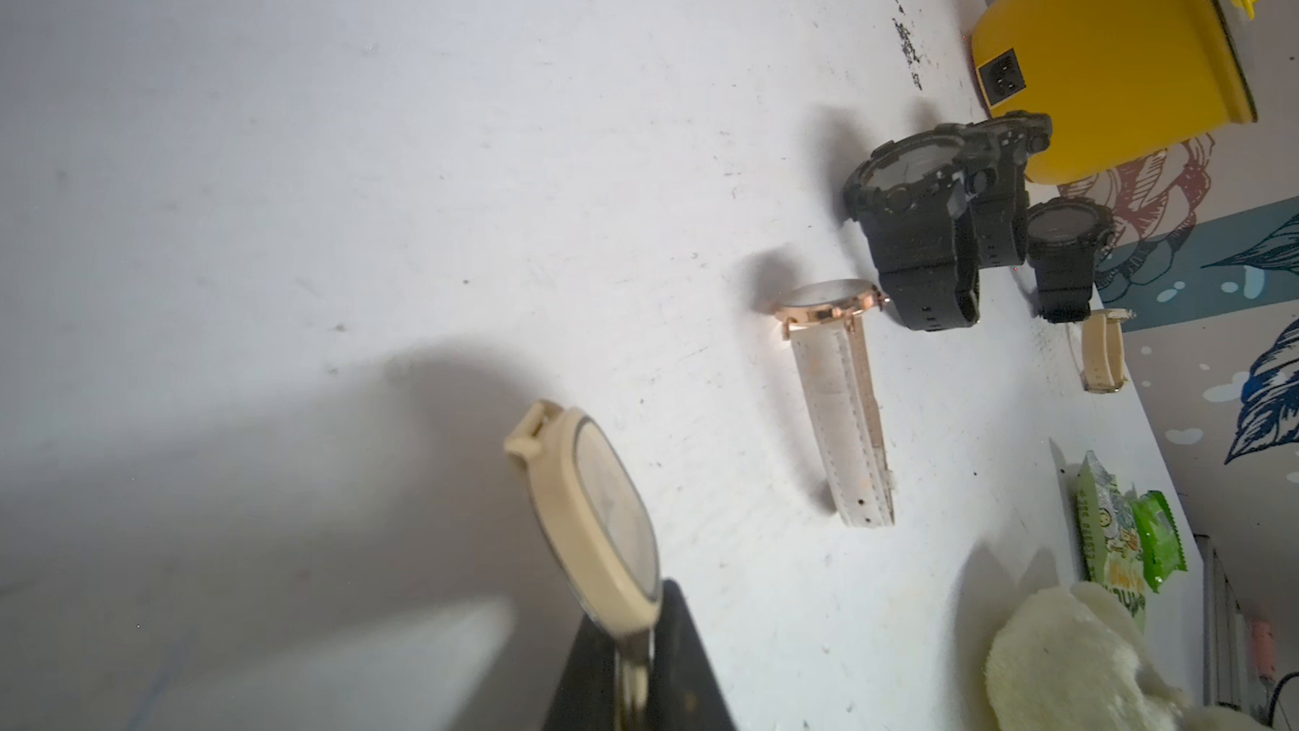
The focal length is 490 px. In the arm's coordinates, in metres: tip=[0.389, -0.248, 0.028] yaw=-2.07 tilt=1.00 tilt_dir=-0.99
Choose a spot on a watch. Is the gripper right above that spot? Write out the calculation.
Watch: pixel (1071, 230)
Going straight down, the gripper lands at: (606, 598)
Error right in the picture: about 0.326 m
Error up in the picture: about 0.179 m
Picture right, in the arm's axes = (cos(yaw), sin(yaw)) = (cos(-2.07), sin(-2.07)) = (-0.479, -0.878)
Picture up, in the arm's axes = (-sin(yaw), cos(yaw)) = (0.878, -0.479)
Move = error right * picture right + error up * picture up = 0.326 * (-0.479, -0.878) + 0.179 * (0.878, -0.479) = (0.001, -0.372) m
Target = tip + move = (0.389, -0.248) + (0.001, -0.372) = (0.390, -0.620) m
Length of the move = sqrt(0.001^2 + (-0.372)^2) = 0.372 m
Lined up (within 0.02 m)? 0.372 >= 0.02, so no
